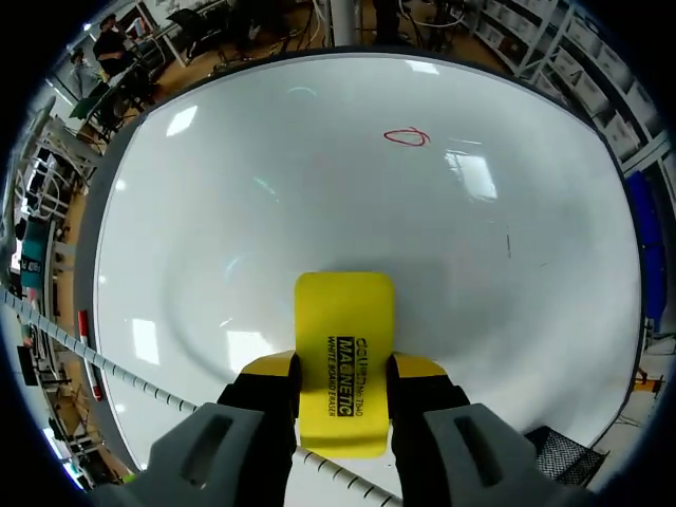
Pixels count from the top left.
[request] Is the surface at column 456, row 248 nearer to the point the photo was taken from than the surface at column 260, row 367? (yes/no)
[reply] no
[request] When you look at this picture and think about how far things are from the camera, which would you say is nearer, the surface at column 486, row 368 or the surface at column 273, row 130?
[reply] the surface at column 486, row 368
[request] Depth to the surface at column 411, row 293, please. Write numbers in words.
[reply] thirteen centimetres
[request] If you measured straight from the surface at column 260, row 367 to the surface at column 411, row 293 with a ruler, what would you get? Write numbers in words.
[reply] nine centimetres
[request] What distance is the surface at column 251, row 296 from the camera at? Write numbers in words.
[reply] fourteen centimetres
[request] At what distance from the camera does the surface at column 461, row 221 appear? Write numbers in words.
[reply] fourteen centimetres
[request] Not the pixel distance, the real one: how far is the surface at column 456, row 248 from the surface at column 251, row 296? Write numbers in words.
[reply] fourteen centimetres
